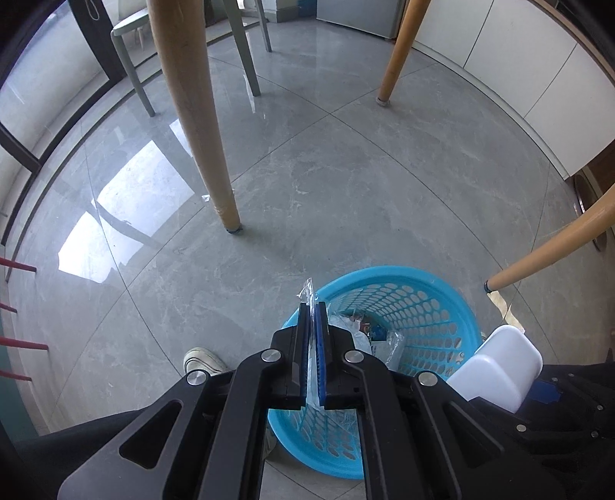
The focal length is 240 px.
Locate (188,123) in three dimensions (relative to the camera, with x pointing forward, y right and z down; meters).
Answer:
(0.204, -0.135, -0.143)

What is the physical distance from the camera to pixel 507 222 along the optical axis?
0.544 metres

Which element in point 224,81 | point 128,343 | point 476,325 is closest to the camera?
point 476,325

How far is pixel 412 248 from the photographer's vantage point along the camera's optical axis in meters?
0.518

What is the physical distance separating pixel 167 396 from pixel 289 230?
486 millimetres

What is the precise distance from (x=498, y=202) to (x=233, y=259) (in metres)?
0.786

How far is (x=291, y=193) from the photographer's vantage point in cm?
55.4

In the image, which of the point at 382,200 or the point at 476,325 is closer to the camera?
the point at 476,325

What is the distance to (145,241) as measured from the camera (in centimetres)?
52.1

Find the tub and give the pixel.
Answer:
[500,373]

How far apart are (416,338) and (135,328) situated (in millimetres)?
638

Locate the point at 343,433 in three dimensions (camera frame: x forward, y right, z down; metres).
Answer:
(0.273, 0.047, 0.263)

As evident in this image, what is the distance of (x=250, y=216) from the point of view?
53.8 centimetres

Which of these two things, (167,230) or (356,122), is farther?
(356,122)

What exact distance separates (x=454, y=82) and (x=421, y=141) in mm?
595

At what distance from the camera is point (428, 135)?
24.43 inches

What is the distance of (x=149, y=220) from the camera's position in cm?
53.7

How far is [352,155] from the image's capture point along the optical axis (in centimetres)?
58.7
